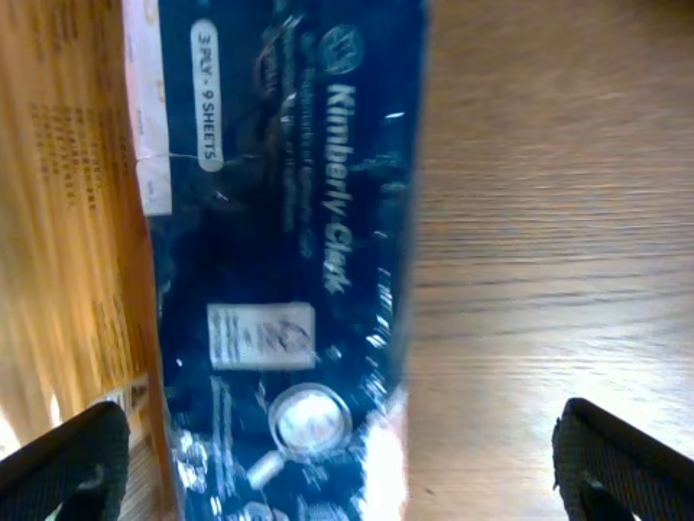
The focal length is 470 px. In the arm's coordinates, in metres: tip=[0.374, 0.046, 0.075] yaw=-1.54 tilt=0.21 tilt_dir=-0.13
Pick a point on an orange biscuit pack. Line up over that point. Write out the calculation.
Orange biscuit pack: pixel (31, 232)
Going straight down, the gripper lands at: (349, 295)
Error right in the image ≈ -0.075 m
Error up in the image ≈ 0.035 m
Image right, in the arm's axes = (cos(yaw), sin(yaw)) = (cos(-1.54), sin(-1.54)) = (0.031, -1.000)
Image up, in the arm's axes = (-sin(yaw), cos(yaw)) = (1.000, 0.031)
Move = error right * image right + error up * image up = -0.075 * (0.031, -1.000) + 0.035 * (1.000, 0.031) = (0.033, 0.076) m
New position = tip + move = (0.374, 0.046) + (0.033, 0.076) = (0.407, 0.122) m
Distance to move = sqrt(0.033^2 + 0.076^2) = 0.083 m
Lined up before moving (within 0.02 m)? 0.083 >= 0.02, so no
